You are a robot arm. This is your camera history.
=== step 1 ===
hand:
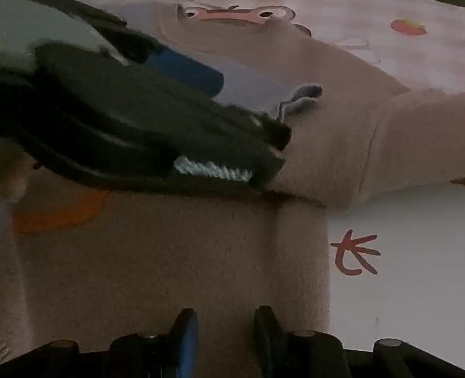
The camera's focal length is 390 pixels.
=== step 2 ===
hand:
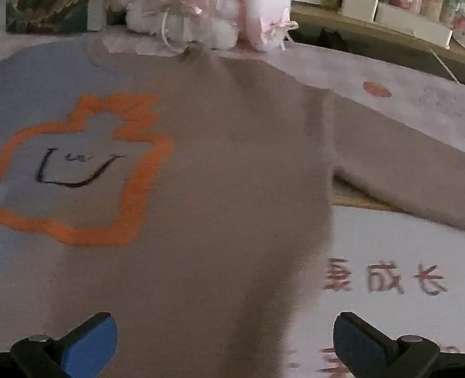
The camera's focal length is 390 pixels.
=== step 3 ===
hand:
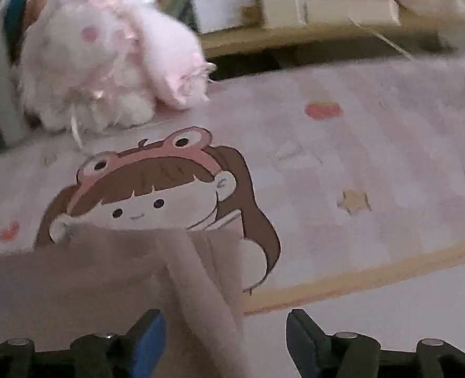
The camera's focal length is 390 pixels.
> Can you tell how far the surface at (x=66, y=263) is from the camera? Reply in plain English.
I'd say 0.234 m.
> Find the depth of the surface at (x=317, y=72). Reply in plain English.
Estimated at 0.454 m.
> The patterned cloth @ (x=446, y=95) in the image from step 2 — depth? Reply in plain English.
It's about 0.475 m away.
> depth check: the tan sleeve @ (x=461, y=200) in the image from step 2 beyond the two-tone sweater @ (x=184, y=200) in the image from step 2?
Yes
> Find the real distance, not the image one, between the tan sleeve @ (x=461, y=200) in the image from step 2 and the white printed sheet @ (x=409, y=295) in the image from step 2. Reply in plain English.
Roughly 0.134 m in a straight line.
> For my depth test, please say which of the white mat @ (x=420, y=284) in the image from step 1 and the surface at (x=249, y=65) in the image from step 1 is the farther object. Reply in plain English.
It's the surface at (x=249, y=65) in the image from step 1.
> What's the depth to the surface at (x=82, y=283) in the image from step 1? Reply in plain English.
Roughly 0.181 m from the viewpoint.
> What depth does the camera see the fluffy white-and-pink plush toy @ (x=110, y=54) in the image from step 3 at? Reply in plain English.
Maybe 0.371 m.
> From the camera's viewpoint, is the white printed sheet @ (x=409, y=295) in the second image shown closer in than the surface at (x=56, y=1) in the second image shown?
Yes
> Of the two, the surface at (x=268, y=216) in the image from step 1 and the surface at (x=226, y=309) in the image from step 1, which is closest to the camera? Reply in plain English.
The surface at (x=226, y=309) in the image from step 1 is in front.
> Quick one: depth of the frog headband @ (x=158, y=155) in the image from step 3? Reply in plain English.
About 0.376 m.
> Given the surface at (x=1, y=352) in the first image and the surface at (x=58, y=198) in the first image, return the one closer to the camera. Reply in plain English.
That's the surface at (x=1, y=352) in the first image.
